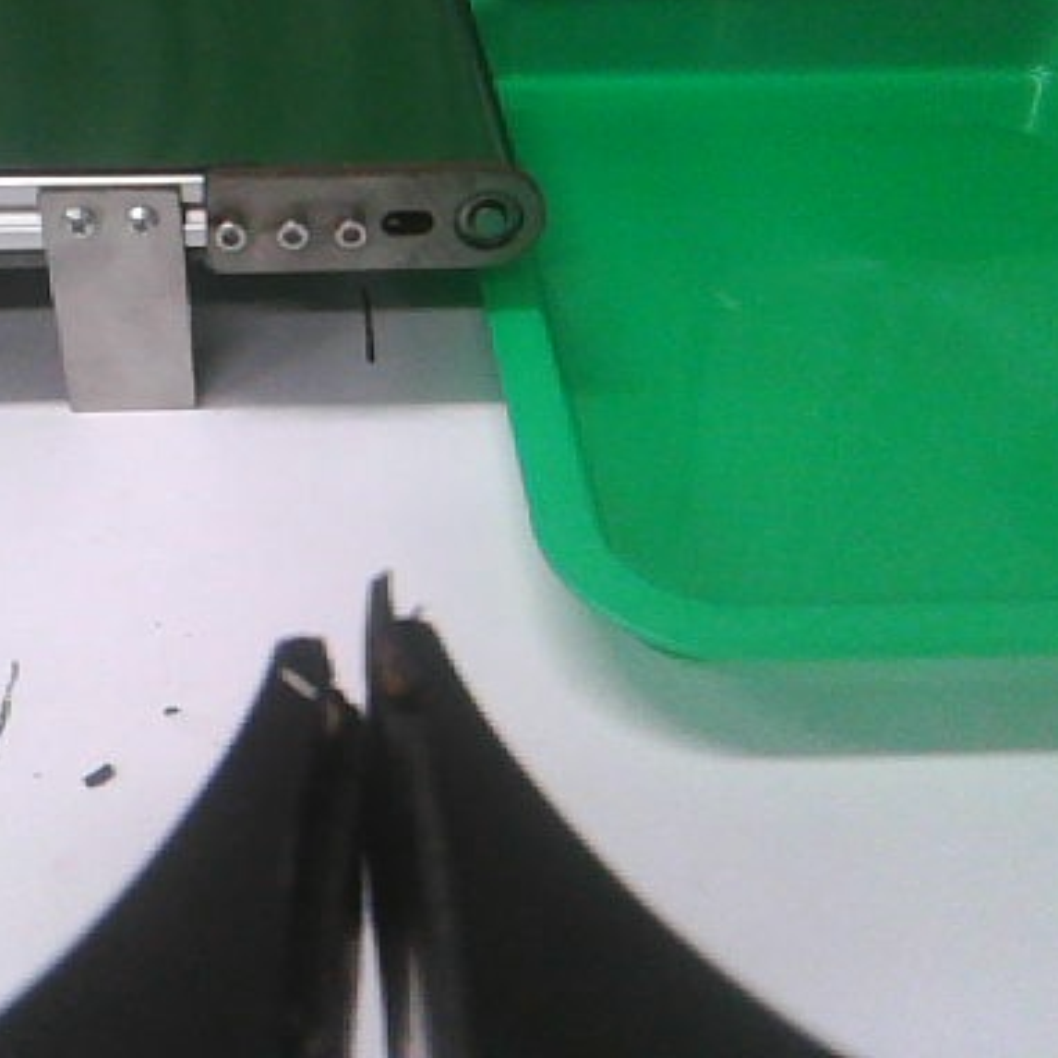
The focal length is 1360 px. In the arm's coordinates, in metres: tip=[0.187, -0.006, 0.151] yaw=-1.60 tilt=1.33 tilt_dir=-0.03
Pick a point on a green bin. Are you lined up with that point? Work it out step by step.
Green bin: pixel (843, 342)
Spot straight below the gripper: below the image
Gap right in the image ≈ 0.140 m
Gap up in the image ≈ 0.246 m
Image right, in the arm's axes = (cos(yaw), sin(yaw)) = (cos(-1.60), sin(-1.60)) = (-0.029, -1.000)
Image up, in the arm's axes = (-sin(yaw), cos(yaw)) = (1.000, -0.029)
Move = gap right · image right + gap up · image up = 0.140 · (-0.029, -1.000) + 0.246 · (1.000, -0.029) = (0.242, -0.147) m
Goal = tip + move = (0.187, -0.006) + (0.242, -0.147) = (0.429, -0.153) m
Length of the move = √(0.242² + (-0.147)²) = 0.283 m
Lined up (within 0.02 m)? 0.283 ≥ 0.02, so no
